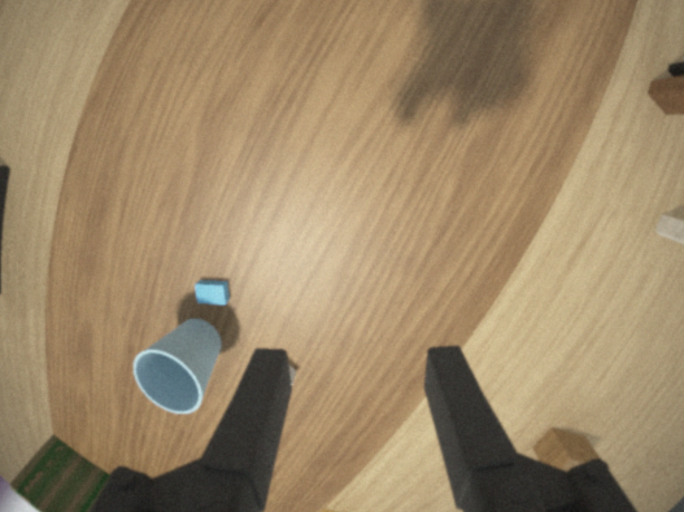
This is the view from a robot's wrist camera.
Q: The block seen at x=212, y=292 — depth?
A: The block seen at x=212, y=292 sits 34.8 cm from the camera.
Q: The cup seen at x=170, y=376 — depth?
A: The cup seen at x=170, y=376 sits 34.0 cm from the camera.
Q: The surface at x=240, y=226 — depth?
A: The surface at x=240, y=226 sits 34.0 cm from the camera.
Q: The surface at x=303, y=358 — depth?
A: The surface at x=303, y=358 sits 38.1 cm from the camera.
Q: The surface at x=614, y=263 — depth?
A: The surface at x=614, y=263 sits 107.4 cm from the camera.
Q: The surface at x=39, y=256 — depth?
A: The surface at x=39, y=256 sits 118.5 cm from the camera.
